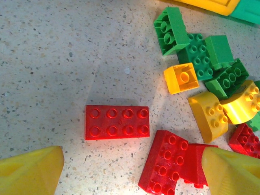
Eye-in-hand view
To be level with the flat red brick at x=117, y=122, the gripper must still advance 55 millimetres.
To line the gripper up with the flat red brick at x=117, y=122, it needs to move 14 millimetres left.
